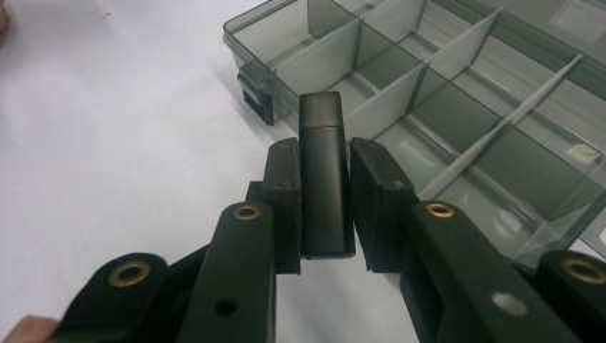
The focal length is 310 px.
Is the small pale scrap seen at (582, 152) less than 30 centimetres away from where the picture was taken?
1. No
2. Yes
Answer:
2
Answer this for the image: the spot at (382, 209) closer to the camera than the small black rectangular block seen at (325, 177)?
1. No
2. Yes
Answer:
2
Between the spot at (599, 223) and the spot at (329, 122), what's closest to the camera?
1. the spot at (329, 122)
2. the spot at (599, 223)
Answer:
1
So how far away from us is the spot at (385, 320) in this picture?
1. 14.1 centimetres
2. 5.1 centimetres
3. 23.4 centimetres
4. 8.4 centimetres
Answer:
1
